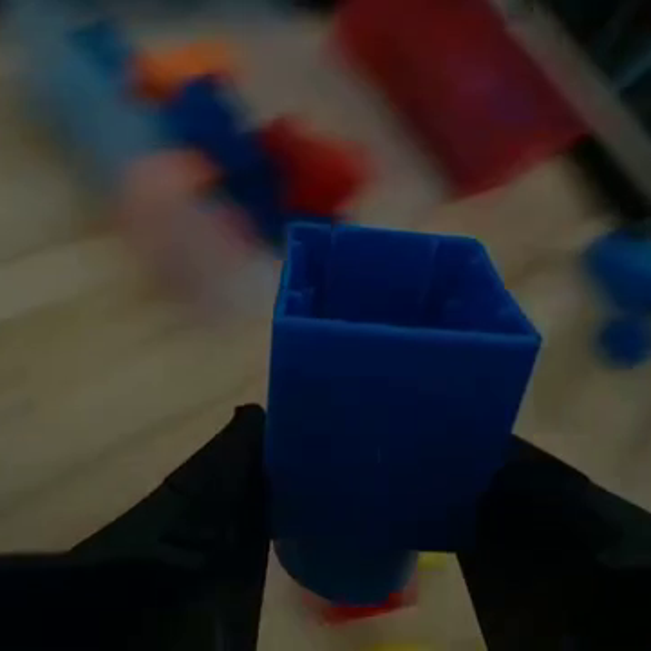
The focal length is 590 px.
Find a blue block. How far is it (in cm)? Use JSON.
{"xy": [404, 351], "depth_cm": 7.0}
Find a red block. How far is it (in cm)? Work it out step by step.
Location: (320, 163)
Endpoints: (289, 208), (321, 137)
Size in pixels = sqrt((321 - 289)^2 + (208 - 137)^2) = 78 px
Real size ≈ 3.7 cm
Depth = focal length * real size / size in pixels = 590 * 3.7 / 78 = 28.0 cm
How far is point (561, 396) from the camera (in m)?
0.377
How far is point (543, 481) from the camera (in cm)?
7.3
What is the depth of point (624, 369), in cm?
42.8
